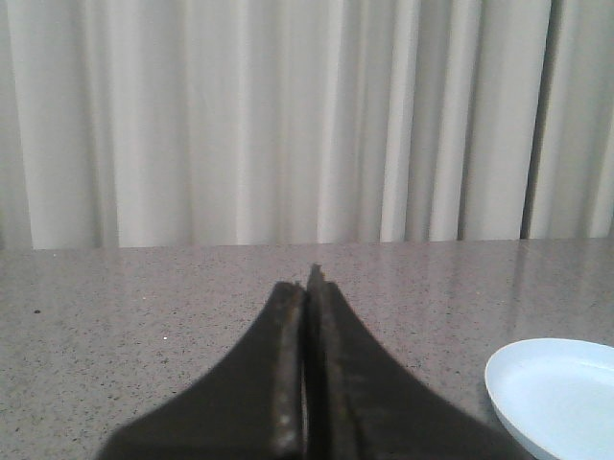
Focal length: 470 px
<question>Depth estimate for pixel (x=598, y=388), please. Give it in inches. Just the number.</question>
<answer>16.2</answer>
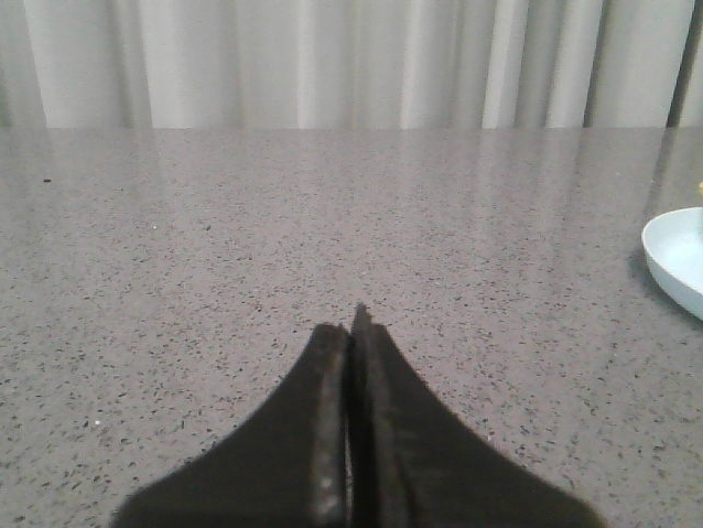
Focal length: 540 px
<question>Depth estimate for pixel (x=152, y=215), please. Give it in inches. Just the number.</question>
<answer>16.2</answer>
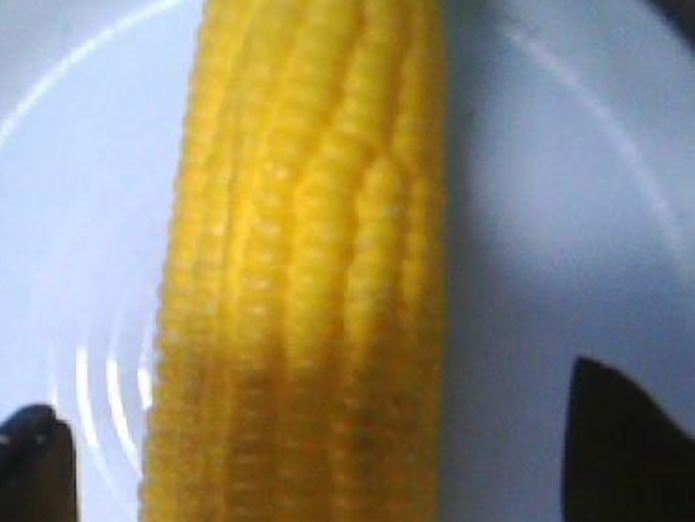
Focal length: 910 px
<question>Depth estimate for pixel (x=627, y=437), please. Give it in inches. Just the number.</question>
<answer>4.0</answer>
